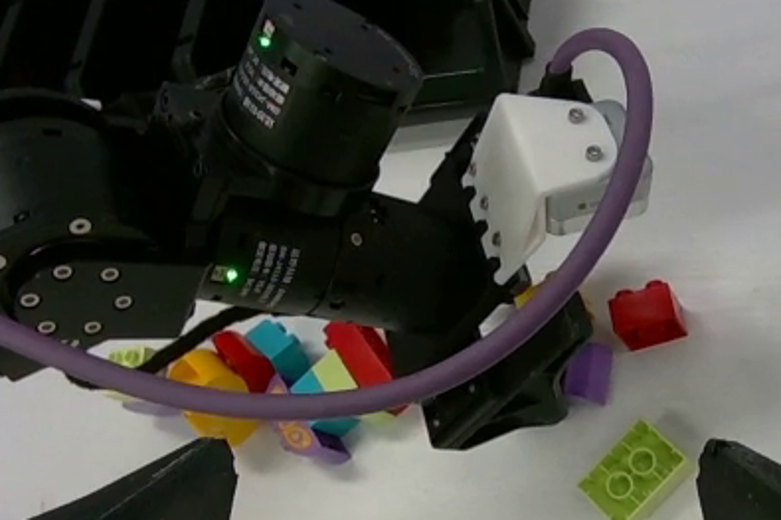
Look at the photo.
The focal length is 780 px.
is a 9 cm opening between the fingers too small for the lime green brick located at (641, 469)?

no

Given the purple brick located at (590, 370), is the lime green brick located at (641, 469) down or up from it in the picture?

down

